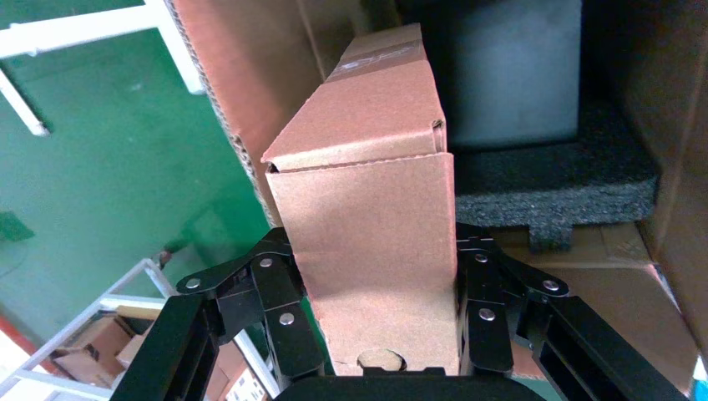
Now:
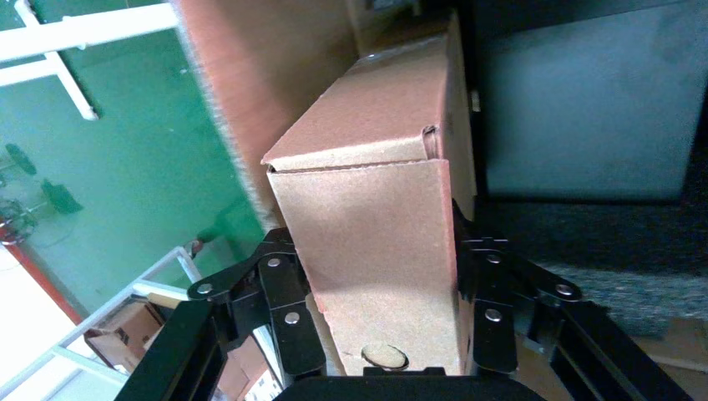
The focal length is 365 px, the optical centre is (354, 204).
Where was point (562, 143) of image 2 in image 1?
[484, 98]
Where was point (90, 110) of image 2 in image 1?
[40, 125]
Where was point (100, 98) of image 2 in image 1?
[50, 113]
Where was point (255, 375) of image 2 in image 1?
[234, 374]
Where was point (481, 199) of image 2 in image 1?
hidden
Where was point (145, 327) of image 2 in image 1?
[116, 342]
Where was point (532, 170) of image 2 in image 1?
[464, 125]
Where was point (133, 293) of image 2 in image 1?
[100, 309]
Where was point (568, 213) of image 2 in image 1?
[496, 157]
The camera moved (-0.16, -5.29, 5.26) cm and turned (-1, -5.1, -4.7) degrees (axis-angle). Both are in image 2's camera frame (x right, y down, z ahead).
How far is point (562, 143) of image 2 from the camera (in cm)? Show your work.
In image 1: (484, 98)
Lens distortion: small
With the camera's turn undone = (484, 98) rotated by (1, 5.1, 4.7) degrees = (532, 100)
Shift in y = 100 - 143 = -43 px
Pixels from centre = 100 - 204 = -104 px
Depth = (focal length * move down - pixels from centre * move ahead) / shift = (365 * (-5.29) - (-104) * 5.26) / (-43) = (-1930.85 - (-547.04)) / (-43) = -1383.81 / (-43) = 32.2 cm
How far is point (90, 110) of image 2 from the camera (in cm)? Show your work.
In image 1: (40, 125)
Lens distortion: small
With the camera's turn undone = (40, 125) rotated by (1, 5.1, 4.7) degrees = (99, 101)
Shift in x = 99 - 90 = 9 px, too small to triangulate
Depth by eye ≈ 170.9 cm
